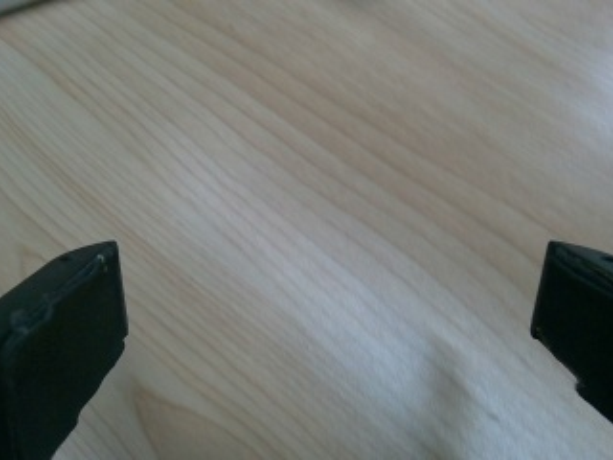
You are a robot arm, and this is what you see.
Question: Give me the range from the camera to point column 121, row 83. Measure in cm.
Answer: 19.2 cm

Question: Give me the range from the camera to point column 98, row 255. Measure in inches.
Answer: 2.9 in

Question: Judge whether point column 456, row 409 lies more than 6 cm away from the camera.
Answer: Yes

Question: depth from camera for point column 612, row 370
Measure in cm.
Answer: 7.0 cm

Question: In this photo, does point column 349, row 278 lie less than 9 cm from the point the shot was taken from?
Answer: No

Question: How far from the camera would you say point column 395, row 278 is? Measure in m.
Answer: 0.145 m

